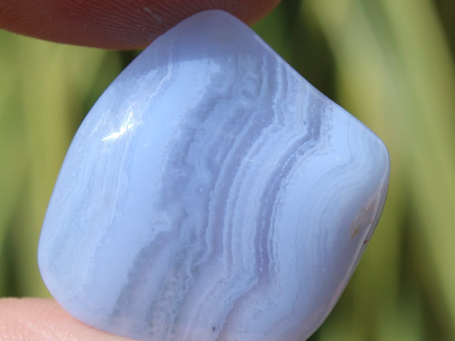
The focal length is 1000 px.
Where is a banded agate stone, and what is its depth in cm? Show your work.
Pixel: (212, 200)
Edge pixels: (75, 317), (326, 98)
Apparent span = √((326 - 75)² + (317 - 98)²) = 333 px
True span ≈ 2.7 cm
Distance from the camera = focal length × true span / apparent span = 1000 × 2.7 / 333 = 8.1 cm
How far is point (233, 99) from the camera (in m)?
0.08
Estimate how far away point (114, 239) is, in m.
0.08
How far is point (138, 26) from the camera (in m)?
0.09
